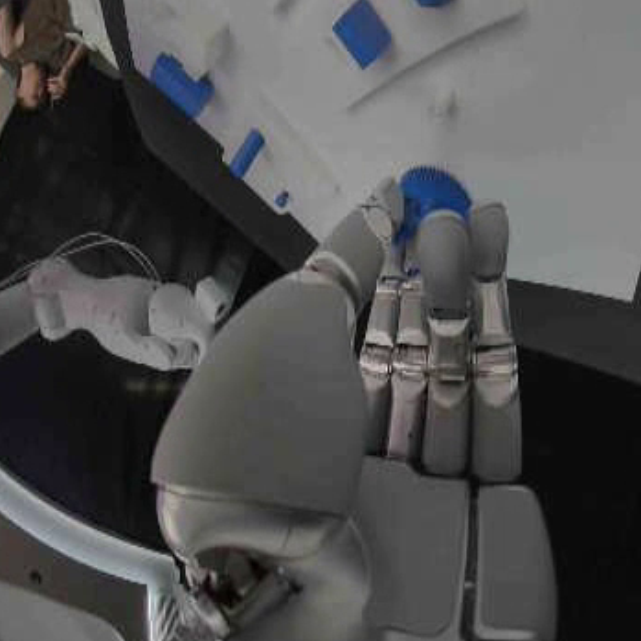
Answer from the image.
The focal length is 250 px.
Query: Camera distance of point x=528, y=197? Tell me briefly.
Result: I'd estimate 4.4 in.
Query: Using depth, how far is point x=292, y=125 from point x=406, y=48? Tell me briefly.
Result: 4.8 in or so.
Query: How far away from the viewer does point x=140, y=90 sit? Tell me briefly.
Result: It's about 10.7 in away.
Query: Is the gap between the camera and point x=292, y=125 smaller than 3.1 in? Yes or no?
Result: No
